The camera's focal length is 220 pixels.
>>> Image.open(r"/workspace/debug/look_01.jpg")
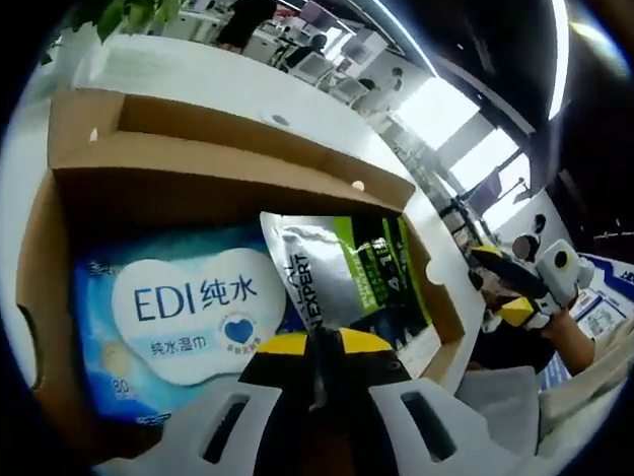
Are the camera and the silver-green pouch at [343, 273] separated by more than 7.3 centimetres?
Yes.
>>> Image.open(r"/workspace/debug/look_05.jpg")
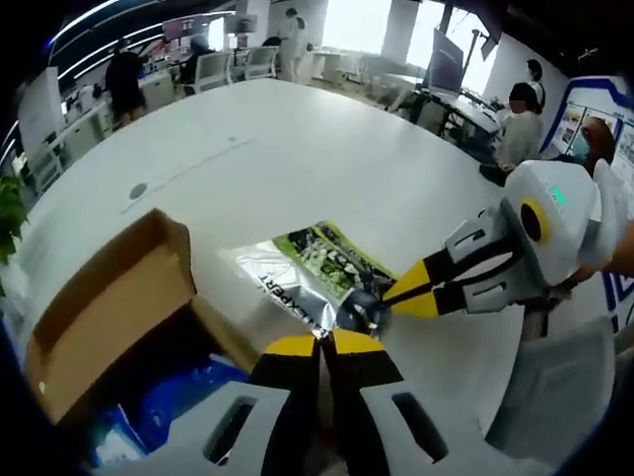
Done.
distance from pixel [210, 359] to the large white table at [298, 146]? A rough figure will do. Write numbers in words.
Thirty-six centimetres.
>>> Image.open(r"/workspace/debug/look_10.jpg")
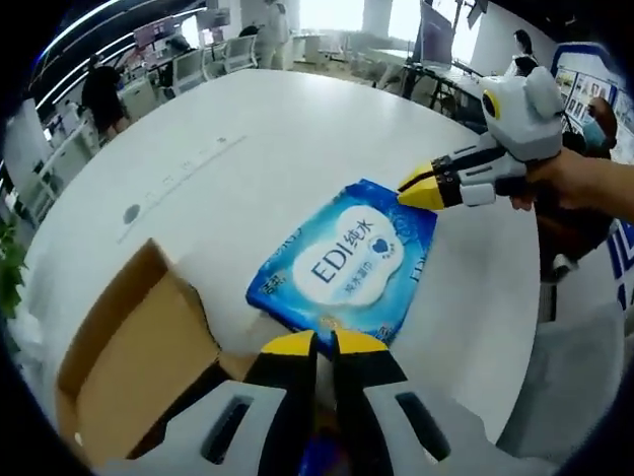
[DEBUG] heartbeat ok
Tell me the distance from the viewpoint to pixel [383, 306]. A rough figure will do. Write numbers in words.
Sixteen centimetres.
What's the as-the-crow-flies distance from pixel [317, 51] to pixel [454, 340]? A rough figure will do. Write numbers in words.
Four hundred seventy-seven centimetres.
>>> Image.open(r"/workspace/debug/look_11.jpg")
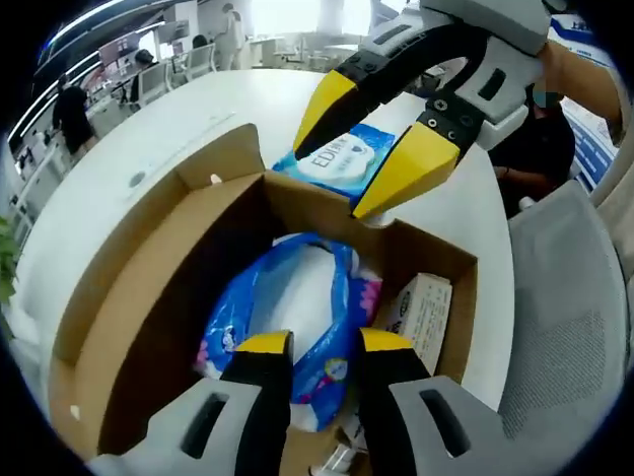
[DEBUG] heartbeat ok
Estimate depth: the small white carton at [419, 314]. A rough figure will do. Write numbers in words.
Eleven centimetres.
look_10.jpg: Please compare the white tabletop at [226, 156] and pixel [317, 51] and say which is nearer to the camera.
The white tabletop at [226, 156].
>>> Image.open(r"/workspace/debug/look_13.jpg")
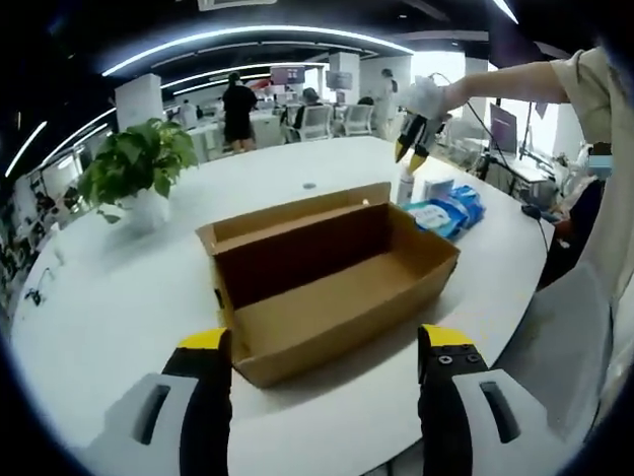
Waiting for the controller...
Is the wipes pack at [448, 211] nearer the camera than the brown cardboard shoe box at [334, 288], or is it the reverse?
The brown cardboard shoe box.
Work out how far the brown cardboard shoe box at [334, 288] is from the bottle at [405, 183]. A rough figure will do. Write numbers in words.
Twenty-eight centimetres.
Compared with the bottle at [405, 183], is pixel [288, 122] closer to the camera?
No.
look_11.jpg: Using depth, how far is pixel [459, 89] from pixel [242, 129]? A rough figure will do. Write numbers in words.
Fourteen centimetres.
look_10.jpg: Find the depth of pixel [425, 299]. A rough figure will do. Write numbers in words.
Nineteen centimetres.
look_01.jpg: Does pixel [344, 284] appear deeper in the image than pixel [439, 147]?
No.
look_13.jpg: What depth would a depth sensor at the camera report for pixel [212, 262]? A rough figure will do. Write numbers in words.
Twenty-four centimetres.
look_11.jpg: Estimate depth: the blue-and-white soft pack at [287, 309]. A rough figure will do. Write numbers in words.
Thirteen centimetres.
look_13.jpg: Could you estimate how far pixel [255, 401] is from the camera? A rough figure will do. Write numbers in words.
Eighteen centimetres.
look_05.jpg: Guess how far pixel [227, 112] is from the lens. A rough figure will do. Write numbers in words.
Forty-seven centimetres.
